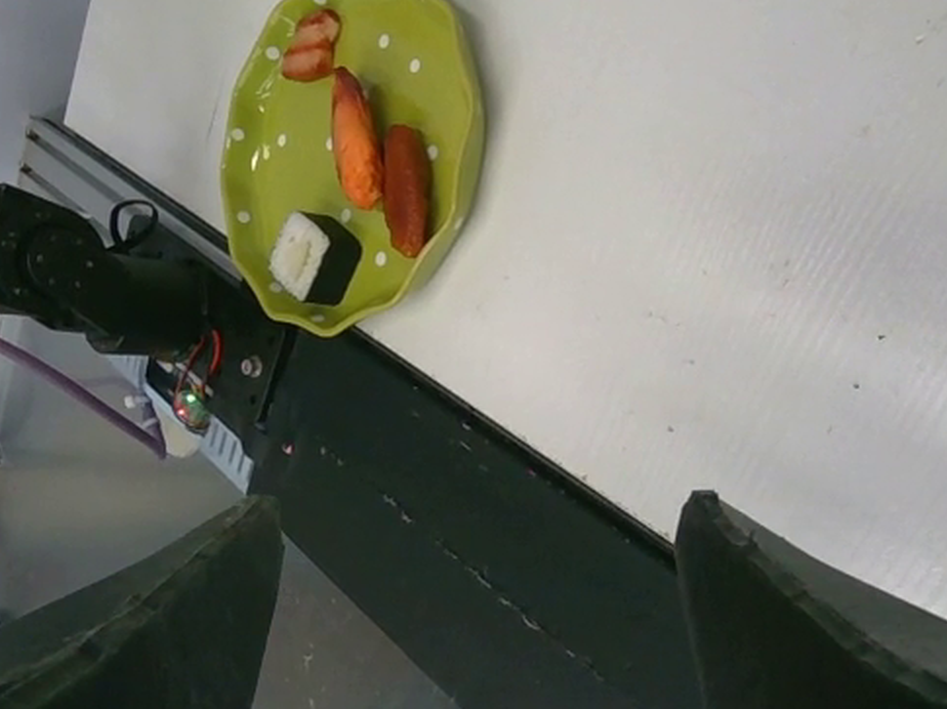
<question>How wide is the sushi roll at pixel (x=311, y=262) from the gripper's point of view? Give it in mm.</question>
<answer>45mm</answer>
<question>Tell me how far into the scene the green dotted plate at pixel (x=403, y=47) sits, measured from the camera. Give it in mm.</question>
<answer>431mm</answer>
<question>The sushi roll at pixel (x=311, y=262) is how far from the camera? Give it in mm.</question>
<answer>440mm</answer>
